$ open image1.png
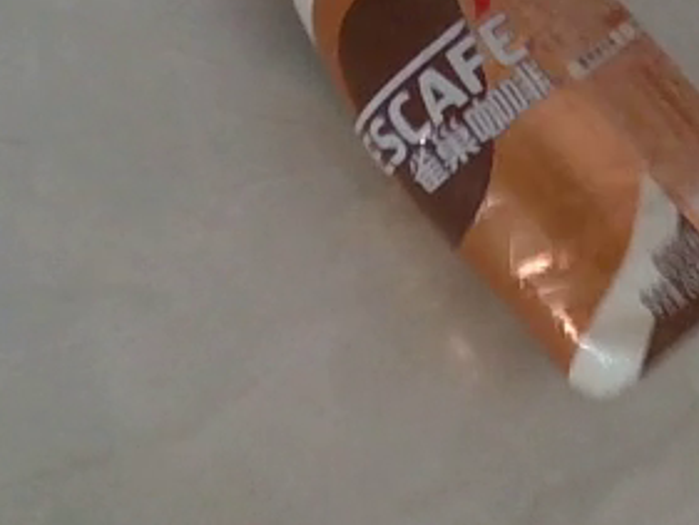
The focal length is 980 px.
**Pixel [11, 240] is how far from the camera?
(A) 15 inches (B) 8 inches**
(B) 8 inches

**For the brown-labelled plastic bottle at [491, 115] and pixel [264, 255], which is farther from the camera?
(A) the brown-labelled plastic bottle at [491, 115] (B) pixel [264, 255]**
(B) pixel [264, 255]

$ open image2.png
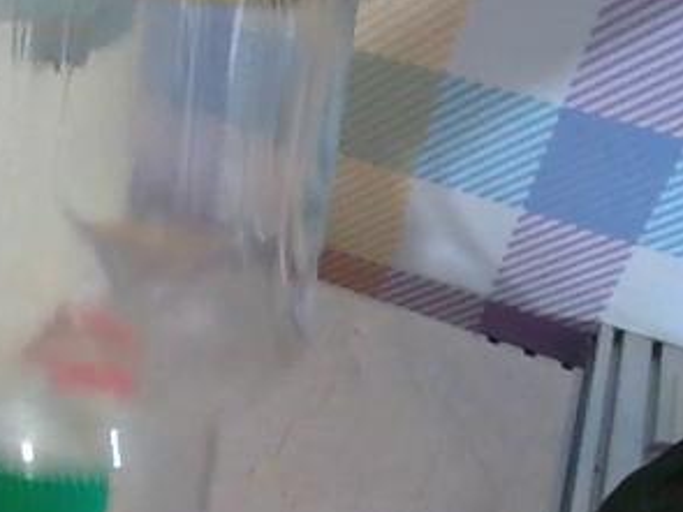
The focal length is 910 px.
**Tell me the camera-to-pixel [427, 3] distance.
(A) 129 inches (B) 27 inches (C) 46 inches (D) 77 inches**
(B) 27 inches

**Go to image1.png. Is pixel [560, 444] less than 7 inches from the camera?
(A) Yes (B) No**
(B) No

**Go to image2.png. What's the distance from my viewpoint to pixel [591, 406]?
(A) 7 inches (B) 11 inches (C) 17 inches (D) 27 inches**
(D) 27 inches

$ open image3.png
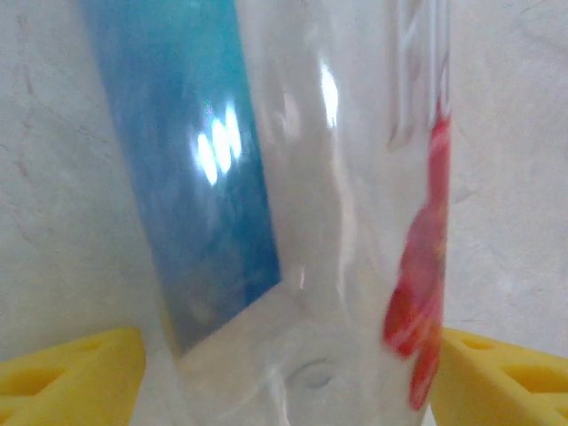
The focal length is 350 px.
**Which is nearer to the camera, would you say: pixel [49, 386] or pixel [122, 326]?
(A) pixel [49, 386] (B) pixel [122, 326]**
(A) pixel [49, 386]

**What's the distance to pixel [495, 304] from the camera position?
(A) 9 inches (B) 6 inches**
(B) 6 inches

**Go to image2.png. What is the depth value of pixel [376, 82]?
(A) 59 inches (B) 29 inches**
(B) 29 inches

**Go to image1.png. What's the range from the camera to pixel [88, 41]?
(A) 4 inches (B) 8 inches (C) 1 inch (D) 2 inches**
(B) 8 inches

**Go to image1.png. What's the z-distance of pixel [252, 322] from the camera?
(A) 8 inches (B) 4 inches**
(A) 8 inches

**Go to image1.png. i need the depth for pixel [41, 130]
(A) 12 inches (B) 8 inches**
(B) 8 inches

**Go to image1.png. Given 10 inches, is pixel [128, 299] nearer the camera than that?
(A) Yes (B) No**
(A) Yes

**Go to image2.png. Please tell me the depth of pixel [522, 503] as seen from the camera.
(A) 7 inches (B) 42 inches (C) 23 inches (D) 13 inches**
(C) 23 inches

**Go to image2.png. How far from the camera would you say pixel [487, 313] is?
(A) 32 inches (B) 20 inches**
(A) 32 inches

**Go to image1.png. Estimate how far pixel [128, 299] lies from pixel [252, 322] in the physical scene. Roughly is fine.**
1 inch

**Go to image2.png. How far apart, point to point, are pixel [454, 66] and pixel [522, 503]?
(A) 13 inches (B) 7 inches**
(A) 13 inches

